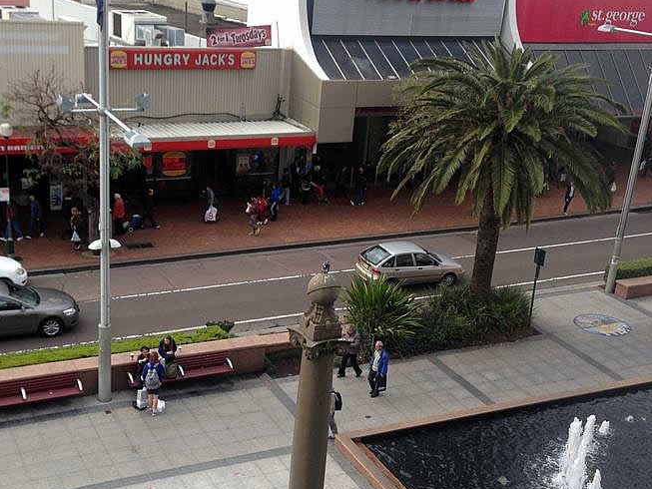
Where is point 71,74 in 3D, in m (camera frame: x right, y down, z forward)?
(-8.44, -5.63, 30.09)

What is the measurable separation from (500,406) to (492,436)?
3.52ft

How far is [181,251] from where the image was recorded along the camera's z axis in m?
29.6

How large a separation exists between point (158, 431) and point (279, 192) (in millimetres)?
16630

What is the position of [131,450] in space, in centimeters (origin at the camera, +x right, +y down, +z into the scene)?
(-386, 408, 1769)

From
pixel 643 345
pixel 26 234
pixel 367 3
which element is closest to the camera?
pixel 643 345

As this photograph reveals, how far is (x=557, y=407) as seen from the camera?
68.8ft

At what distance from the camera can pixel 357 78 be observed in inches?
1391

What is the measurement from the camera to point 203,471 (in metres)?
17.2

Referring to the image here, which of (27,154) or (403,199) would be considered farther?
(403,199)

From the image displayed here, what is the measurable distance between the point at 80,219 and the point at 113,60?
233 inches

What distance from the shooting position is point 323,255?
101 ft

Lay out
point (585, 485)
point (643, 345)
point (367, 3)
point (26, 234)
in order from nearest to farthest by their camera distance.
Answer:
1. point (585, 485)
2. point (643, 345)
3. point (26, 234)
4. point (367, 3)

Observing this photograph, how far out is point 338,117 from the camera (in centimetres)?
3440

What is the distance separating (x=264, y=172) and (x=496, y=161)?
15.3 m

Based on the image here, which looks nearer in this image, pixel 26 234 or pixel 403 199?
pixel 26 234

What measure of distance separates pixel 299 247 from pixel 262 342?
1020 centimetres

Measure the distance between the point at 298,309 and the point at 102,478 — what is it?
999 cm

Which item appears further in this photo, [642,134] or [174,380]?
[642,134]

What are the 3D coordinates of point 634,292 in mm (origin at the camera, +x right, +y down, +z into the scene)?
(9575, 1514, 28360)

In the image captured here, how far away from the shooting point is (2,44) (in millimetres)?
28872

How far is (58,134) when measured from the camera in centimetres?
2768

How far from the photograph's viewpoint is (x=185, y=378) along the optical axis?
799 inches
